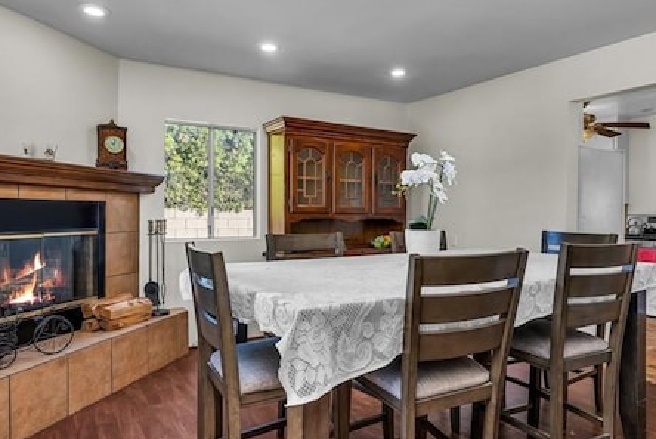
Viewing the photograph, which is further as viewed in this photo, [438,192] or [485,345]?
[438,192]

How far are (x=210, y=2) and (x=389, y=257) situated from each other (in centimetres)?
188

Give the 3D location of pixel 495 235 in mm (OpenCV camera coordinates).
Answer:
(1625, 153, 4448)

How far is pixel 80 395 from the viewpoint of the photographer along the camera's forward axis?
2.79 m

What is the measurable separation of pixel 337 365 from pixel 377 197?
355 cm

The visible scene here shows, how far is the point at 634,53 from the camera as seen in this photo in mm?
3264

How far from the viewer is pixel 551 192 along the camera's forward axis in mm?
3900

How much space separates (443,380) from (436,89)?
3815 mm

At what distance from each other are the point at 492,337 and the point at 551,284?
0.51 m

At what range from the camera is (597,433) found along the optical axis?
2.41m

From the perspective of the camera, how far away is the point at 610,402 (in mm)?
1926

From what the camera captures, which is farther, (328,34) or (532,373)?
(328,34)

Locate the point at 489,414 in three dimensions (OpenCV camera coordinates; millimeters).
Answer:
(561, 672, 1611)

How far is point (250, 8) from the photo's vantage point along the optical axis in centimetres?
287

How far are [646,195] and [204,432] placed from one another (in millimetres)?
6495

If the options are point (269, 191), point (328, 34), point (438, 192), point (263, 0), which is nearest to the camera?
point (438, 192)

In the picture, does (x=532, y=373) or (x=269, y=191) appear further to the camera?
(x=269, y=191)

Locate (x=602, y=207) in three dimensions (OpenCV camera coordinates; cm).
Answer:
(295, -13, 491)

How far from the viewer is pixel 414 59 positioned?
3.84 m

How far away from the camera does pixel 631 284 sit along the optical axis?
6.35 feet

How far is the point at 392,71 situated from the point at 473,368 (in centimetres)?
316

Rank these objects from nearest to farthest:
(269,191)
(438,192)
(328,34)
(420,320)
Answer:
(420,320) → (438,192) → (328,34) → (269,191)

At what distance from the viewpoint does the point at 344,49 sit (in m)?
3.61
